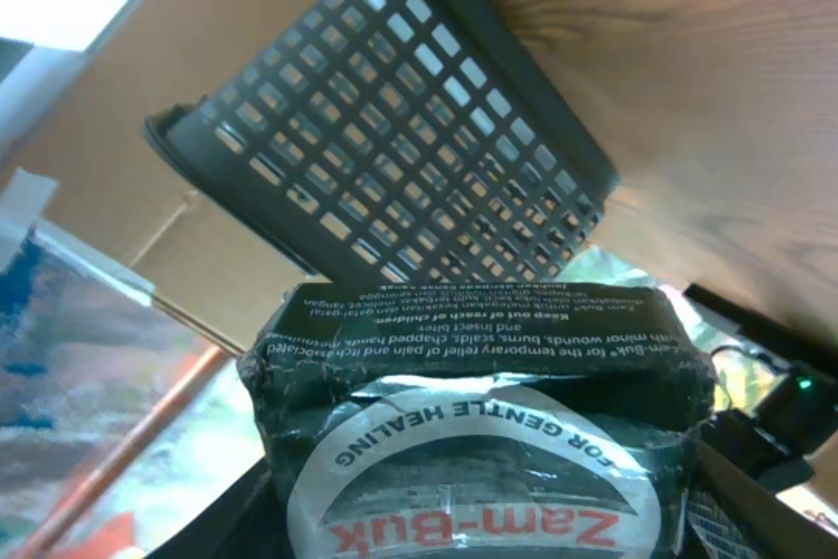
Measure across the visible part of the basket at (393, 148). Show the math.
True size ≈ 27.9 cm
Edges: (281, 250), (532, 59)
Size in the image = sqrt((532 - 281)^2 + (250 - 59)^2) = 315 px
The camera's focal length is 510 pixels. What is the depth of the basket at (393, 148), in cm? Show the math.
Depth = focal length * true size / size in the image = 510 * 27.9 / 315 = 45.2 cm
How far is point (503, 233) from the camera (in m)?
0.498
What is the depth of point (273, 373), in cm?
6.4
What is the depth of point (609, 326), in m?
0.070
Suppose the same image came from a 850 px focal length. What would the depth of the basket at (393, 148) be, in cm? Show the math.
Depth = focal length * true size / size in the image = 850 * 27.9 / 315 = 75.3 cm
